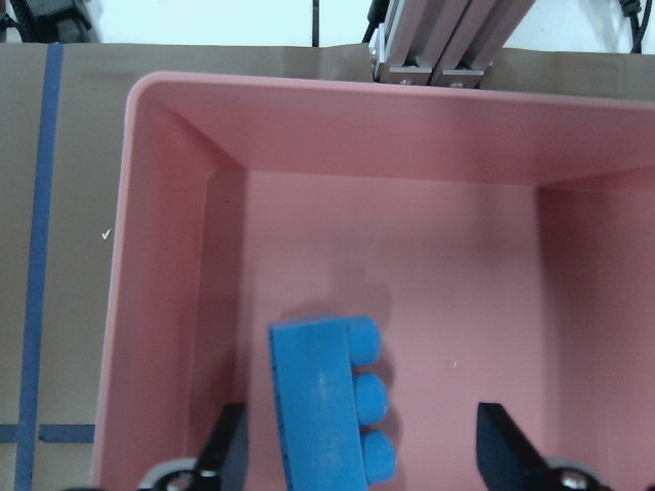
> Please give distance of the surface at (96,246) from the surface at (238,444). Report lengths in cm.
19.6 centimeters
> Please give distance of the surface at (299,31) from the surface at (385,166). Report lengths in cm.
18.0 centimeters
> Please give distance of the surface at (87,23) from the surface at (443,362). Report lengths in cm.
37.4 centimeters
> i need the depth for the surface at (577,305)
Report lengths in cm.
29.1 centimeters
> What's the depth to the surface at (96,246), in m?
0.289 meters
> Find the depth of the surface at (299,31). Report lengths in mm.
390 millimeters
